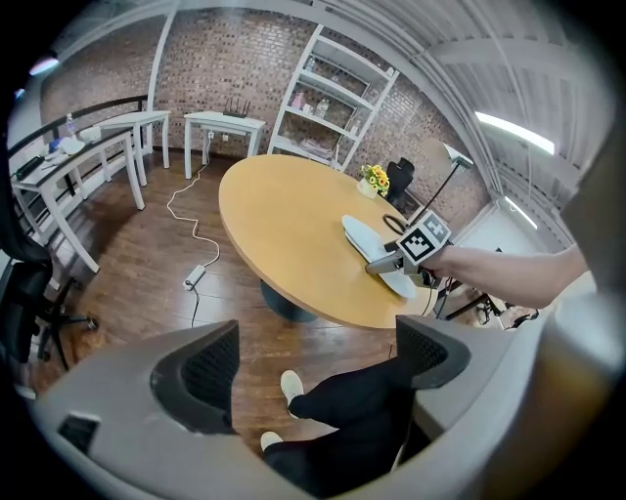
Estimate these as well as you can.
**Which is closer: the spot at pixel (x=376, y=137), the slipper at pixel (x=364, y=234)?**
The slipper at pixel (x=364, y=234).

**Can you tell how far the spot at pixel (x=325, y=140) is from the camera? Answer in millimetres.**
Around 2040 millimetres.

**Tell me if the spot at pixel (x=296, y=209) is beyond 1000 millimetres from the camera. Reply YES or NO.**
NO.

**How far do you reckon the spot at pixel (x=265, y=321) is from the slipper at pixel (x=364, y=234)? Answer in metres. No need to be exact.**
Around 0.81 metres.

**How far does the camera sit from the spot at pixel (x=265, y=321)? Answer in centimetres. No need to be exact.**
Around 86 centimetres.

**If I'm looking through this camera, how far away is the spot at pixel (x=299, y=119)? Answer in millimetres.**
Around 1768 millimetres.

